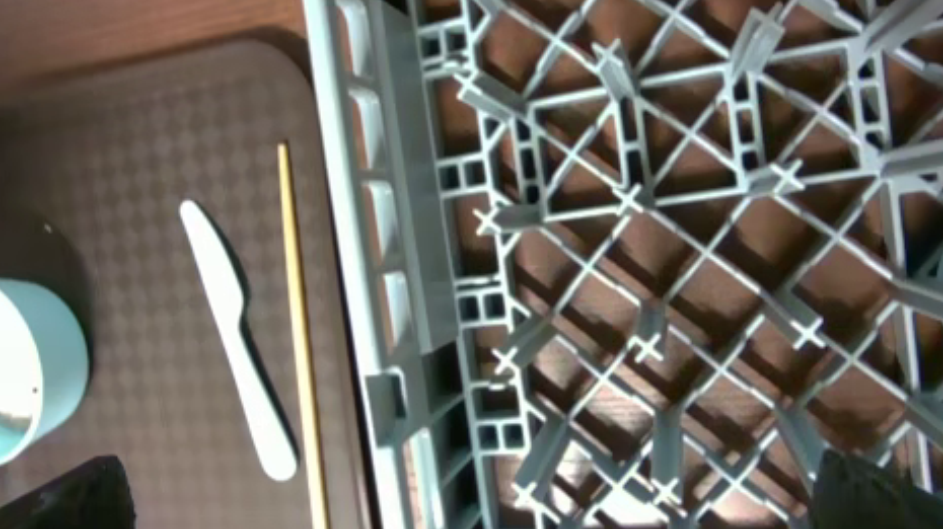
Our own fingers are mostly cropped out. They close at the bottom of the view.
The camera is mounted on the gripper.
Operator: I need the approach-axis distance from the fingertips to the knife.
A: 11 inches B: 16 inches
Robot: A
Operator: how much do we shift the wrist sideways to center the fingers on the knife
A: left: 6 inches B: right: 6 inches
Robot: A
